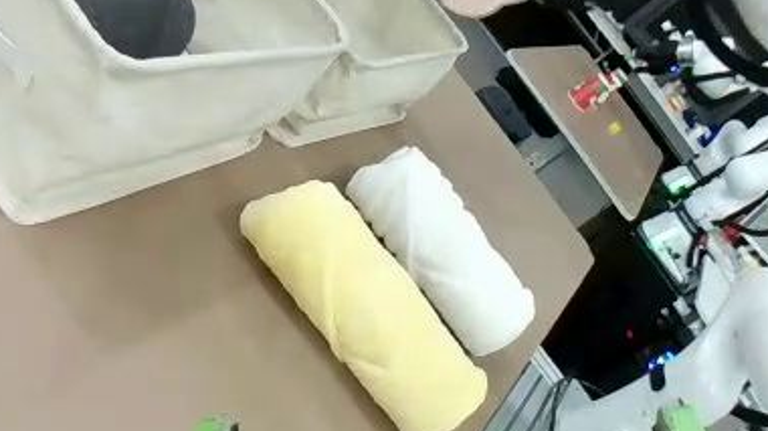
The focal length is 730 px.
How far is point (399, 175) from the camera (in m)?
0.666
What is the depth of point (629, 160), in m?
2.241
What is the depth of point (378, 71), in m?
0.676
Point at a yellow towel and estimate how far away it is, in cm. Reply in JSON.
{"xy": [354, 292], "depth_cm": 52.6}
